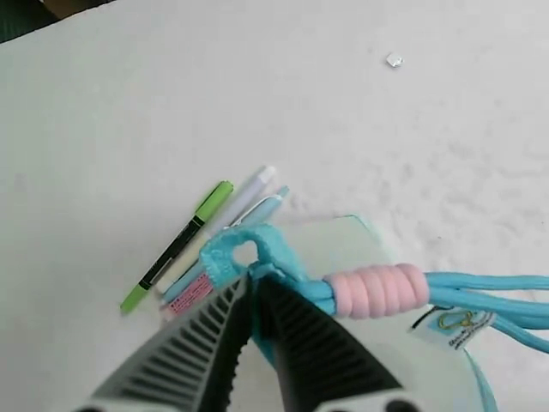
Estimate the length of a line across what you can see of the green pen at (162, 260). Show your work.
Real size ≈ 13.3 cm
Opposite edges: (120, 310), (229, 183)
Size in the image = √((229 − 120)² + (310 − 183)²) = 167 px
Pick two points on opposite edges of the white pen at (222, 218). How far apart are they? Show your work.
Real size ≈ 13.5 cm
Opposite edges: (158, 289), (272, 166)
Size in the image = √((272 − 158)² + (289 − 166)²) = 168 px
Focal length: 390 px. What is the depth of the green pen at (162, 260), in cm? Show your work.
Distance from the camera = focal length × real size ÷ size in the image = 390 × 13.3 ÷ 167 = 31.1 cm
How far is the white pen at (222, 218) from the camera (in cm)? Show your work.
Distance from the camera = focal length × real size ÷ size in the image = 390 × 13.5 ÷ 168 = 31.3 cm
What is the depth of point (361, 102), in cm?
32.2
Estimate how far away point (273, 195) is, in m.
0.318
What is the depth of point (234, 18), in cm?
34.9
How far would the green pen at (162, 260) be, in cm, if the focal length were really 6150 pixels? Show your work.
Distance from the camera = focal length × real size ÷ size in the image = 6150 × 13.3 ÷ 167 = 489.8 cm
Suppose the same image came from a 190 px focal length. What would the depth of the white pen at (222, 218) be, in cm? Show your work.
Distance from the camera = focal length × real size ÷ size in the image = 190 × 13.5 ÷ 168 = 15.3 cm
